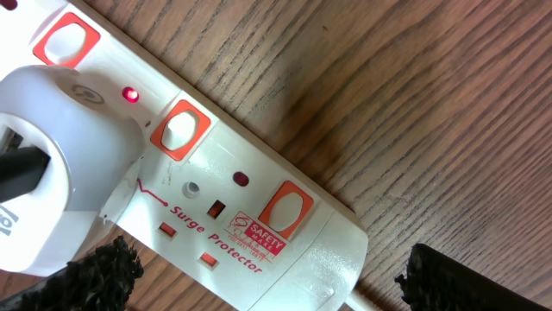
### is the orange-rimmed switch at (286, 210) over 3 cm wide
no

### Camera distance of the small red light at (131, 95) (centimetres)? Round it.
11 cm

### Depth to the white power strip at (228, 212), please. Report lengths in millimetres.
118 mm

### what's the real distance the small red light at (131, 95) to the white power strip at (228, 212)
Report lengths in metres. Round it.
0.06 m

